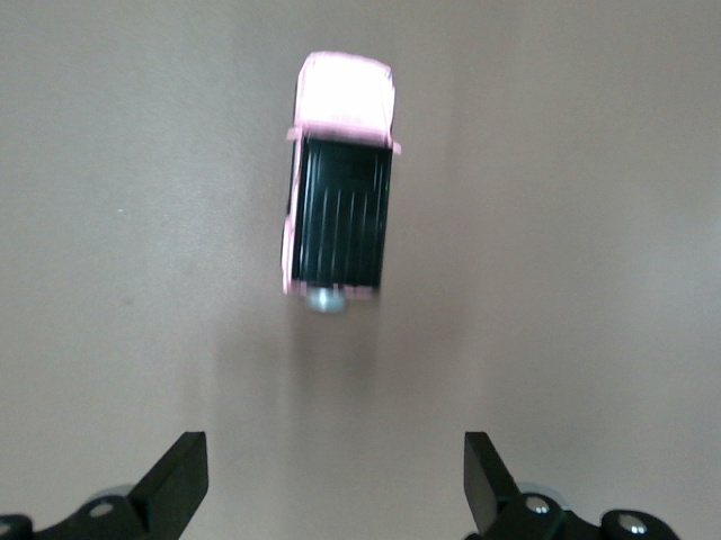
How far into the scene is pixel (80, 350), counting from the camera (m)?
I'd estimate 0.227 m.
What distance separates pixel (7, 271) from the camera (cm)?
Around 21.8 cm.
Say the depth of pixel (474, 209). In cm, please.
It's 26.1 cm away.
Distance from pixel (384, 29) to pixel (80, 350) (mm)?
Close to 239 mm.
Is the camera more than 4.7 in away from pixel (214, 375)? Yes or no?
Yes
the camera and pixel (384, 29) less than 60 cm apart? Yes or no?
Yes
